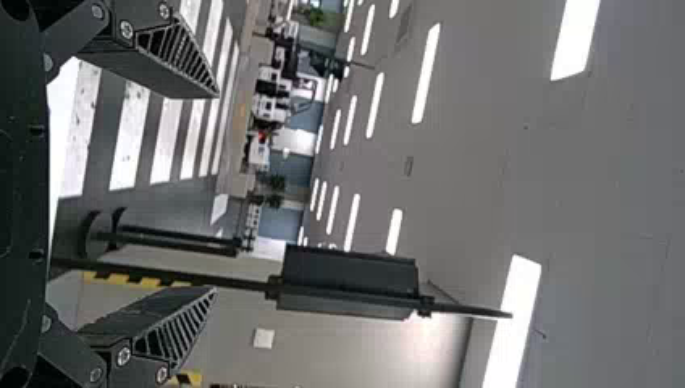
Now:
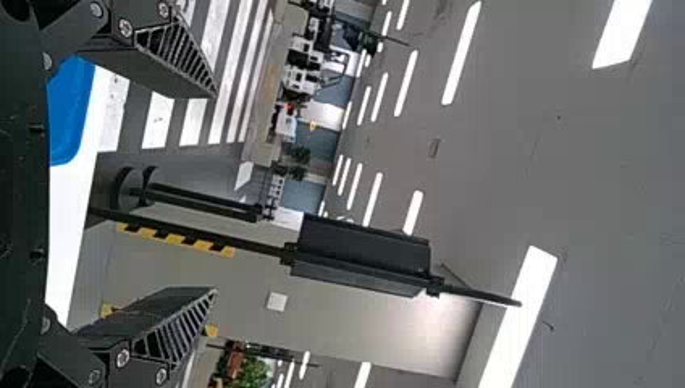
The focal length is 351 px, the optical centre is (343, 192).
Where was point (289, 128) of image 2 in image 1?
[263, 157]
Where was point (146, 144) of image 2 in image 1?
[113, 185]
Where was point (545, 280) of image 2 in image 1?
[532, 289]
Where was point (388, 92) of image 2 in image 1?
[358, 115]
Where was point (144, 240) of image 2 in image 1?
[115, 287]
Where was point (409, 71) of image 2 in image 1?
[377, 93]
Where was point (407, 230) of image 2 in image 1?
[390, 250]
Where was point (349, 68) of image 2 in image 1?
[318, 94]
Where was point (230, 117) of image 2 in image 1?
[201, 149]
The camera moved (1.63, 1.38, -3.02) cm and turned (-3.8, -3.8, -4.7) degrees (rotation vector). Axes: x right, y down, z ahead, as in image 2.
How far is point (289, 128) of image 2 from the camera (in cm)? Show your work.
In image 1: (263, 157)
Lens distortion: small
Corrected for the turn = (263, 157) rotated by (3.8, 3.8, 4.7) degrees = (291, 128)
Parallax in x = 291 - 289 = 2 px, too small to triangulate
Depth ≈ 838.4 cm
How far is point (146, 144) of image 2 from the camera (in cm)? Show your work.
In image 1: (113, 185)
Lens distortion: small
Corrected for the turn = (113, 185) rotated by (3.8, 3.8, 4.7) degrees = (146, 145)
Parallax in y = 145 - 144 = 1 px, too small to triangulate
Depth ≈ 238.2 cm
